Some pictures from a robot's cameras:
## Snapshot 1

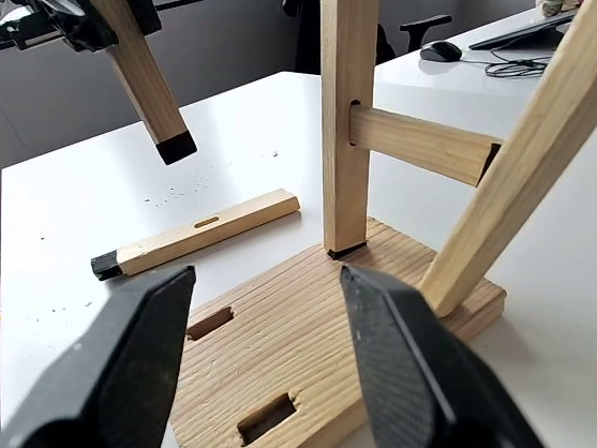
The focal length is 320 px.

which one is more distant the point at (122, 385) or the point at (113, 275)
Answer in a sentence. I think the point at (113, 275).
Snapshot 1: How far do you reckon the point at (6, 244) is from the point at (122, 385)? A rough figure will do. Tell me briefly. Looks like 50 cm.
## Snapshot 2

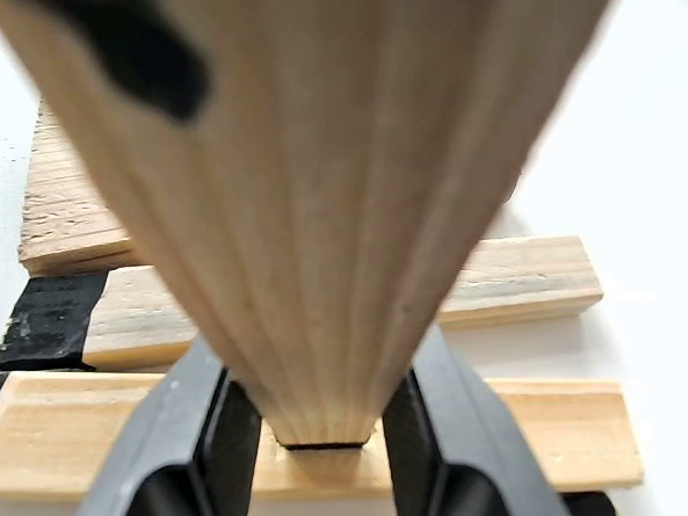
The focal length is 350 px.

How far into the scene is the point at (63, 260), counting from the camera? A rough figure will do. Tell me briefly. 12 cm from the camera.
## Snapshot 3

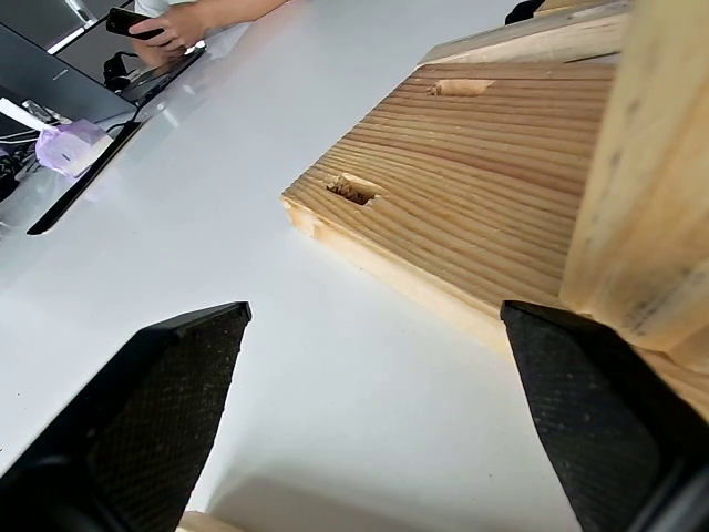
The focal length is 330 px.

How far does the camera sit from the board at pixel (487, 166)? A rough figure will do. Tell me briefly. 16 cm from the camera.
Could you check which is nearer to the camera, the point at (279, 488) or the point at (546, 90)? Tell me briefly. Going with the point at (279, 488).
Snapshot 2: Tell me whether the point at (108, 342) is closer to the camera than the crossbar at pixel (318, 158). nope
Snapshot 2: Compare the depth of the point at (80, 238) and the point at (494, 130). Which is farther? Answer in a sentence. The point at (80, 238) is further.
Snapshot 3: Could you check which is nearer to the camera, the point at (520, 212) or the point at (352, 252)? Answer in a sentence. The point at (520, 212) is closest.
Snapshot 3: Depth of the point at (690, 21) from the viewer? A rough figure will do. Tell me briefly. Roughly 5 cm from the viewpoint.
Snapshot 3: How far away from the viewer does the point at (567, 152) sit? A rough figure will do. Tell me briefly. Roughly 14 cm from the viewpoint.
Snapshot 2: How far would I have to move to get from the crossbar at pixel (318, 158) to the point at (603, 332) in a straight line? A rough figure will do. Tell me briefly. Around 16 cm.
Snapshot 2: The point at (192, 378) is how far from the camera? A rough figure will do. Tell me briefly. Approximately 6 cm.
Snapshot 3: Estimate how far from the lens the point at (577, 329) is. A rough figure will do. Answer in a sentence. It's about 7 cm away.
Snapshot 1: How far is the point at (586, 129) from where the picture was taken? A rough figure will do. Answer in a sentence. The point at (586, 129) sits about 14 cm away.
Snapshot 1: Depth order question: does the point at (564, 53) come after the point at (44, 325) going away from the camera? nope
